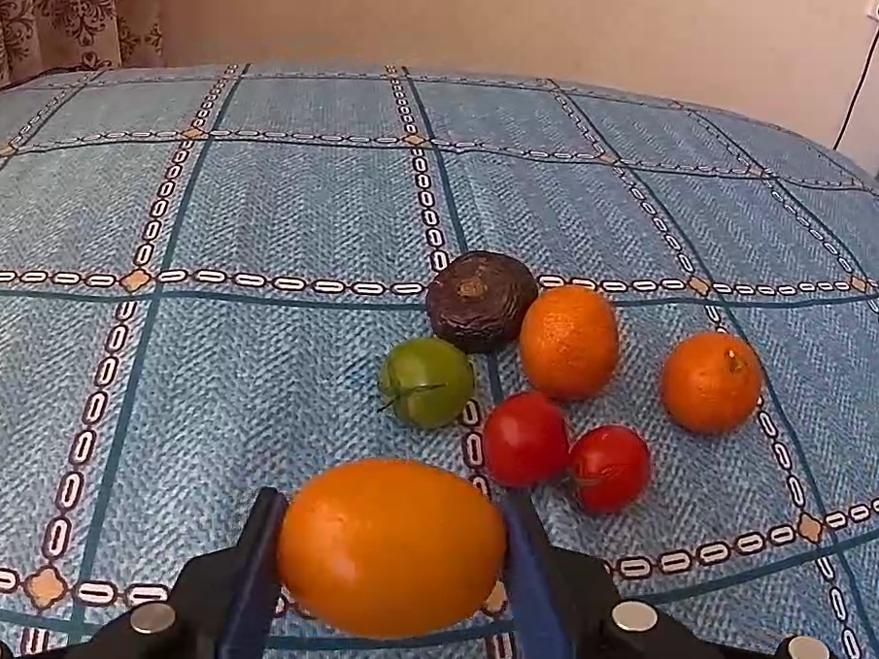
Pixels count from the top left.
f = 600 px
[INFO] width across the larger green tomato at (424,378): 3 cm
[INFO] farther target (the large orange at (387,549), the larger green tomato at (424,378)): The larger green tomato
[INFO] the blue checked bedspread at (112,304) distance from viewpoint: 22 cm
